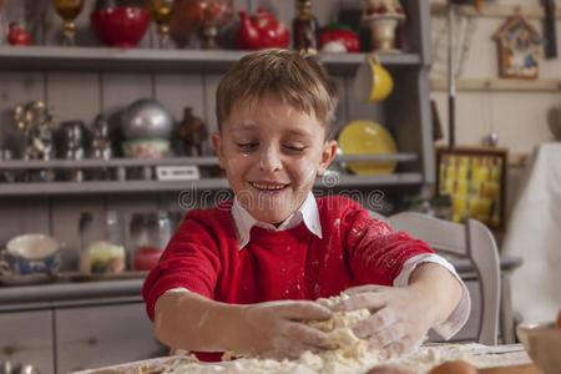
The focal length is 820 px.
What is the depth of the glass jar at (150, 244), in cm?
253.3
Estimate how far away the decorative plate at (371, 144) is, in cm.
286.7
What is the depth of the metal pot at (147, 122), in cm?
257.4
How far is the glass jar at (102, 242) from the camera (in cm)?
252.0
